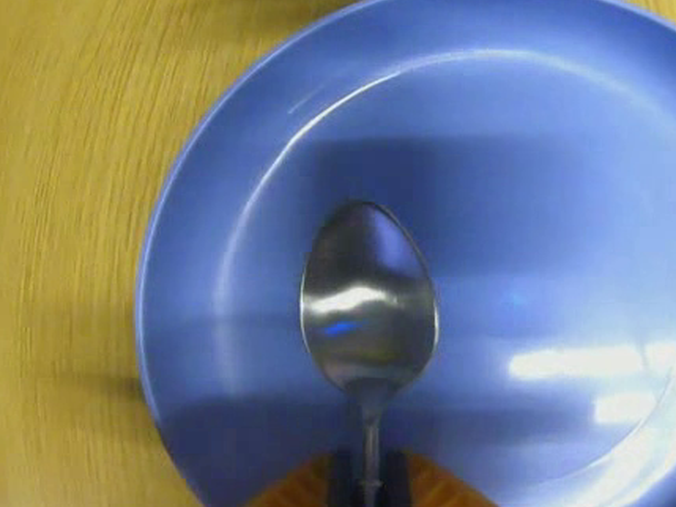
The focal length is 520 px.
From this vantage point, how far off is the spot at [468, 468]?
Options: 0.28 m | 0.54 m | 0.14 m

0.14 m

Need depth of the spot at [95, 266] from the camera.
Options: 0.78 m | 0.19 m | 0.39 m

0.19 m

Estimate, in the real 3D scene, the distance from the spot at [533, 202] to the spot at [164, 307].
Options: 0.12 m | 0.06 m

0.12 m

